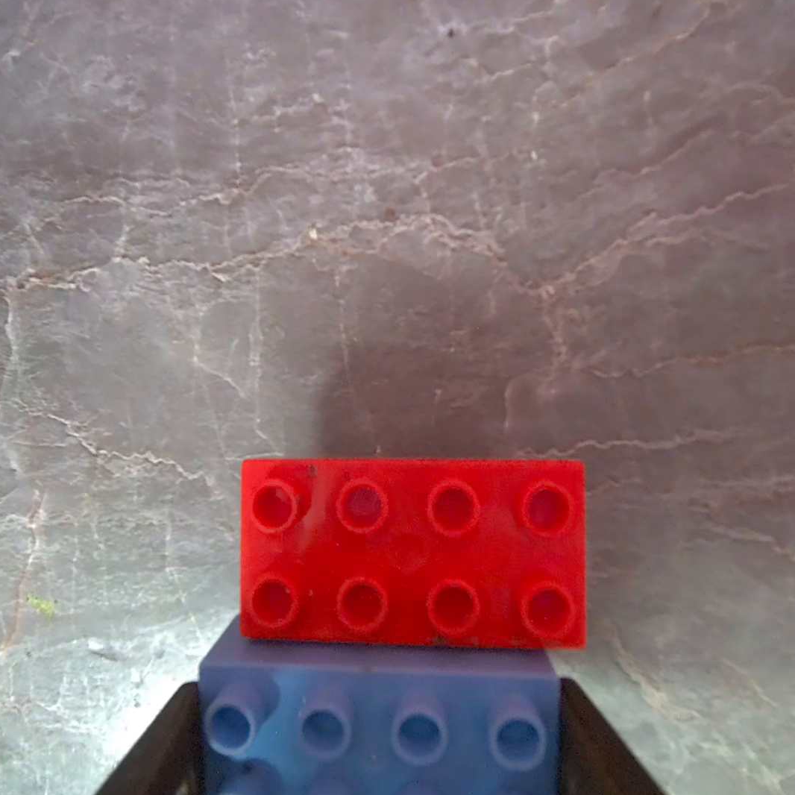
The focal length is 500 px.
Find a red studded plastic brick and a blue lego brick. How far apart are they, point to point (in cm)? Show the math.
Red studded plastic brick: at (386, 552), depth ~ 9.1 cm
Blue lego brick: at (367, 745), depth ~ 8.6 cm
Difference across the image ~ 3.0 cm
Depth difference = 9.1 - 8.6 = 0.5 cm
Straight-line distance = sqrt(difference across the image**2 + depth difference**2) = sqrt(3.0**2 + 0.5**2) = 3.0 cm
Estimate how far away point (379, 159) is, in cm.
13.1
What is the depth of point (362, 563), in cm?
9.1
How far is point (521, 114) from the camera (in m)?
0.13
